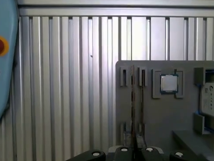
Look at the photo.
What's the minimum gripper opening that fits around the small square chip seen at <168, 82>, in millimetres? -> That'd be about 33 mm.
